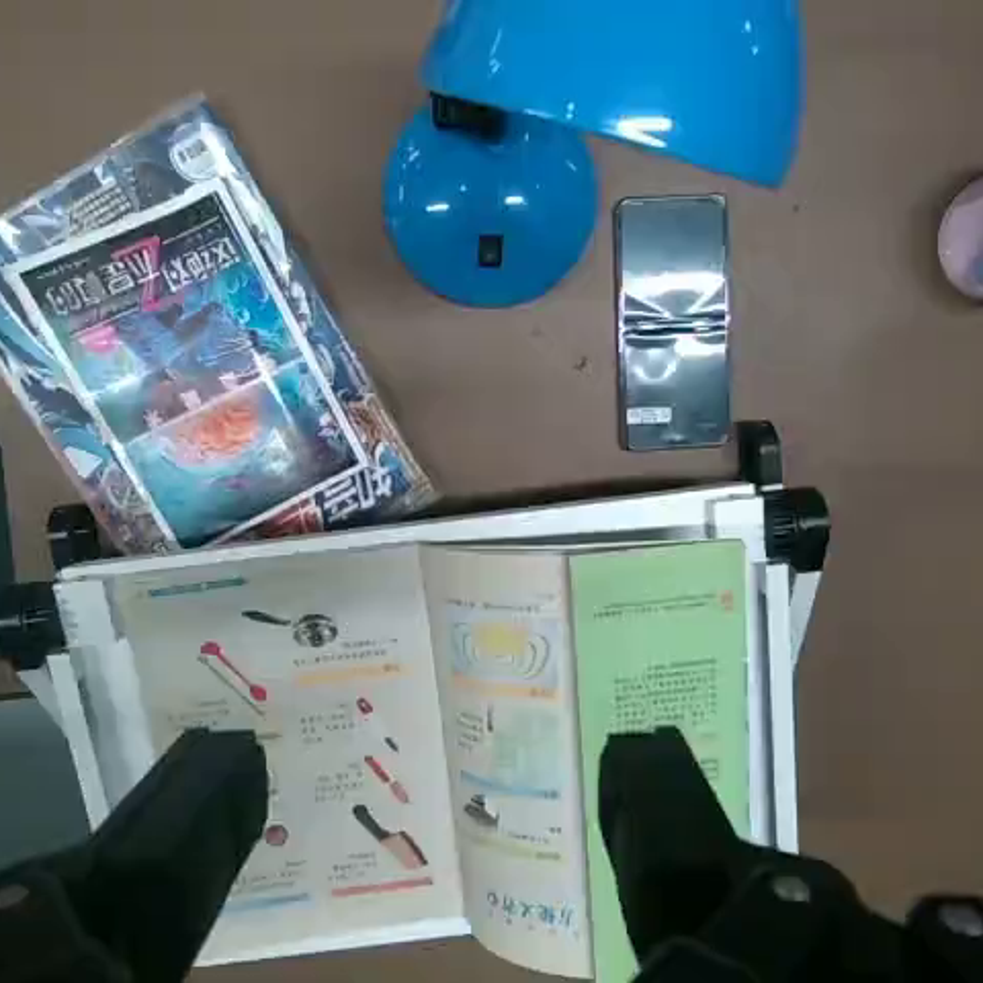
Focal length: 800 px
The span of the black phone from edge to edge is 8 cm.
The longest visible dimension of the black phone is 17 cm.
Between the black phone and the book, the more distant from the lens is the black phone.
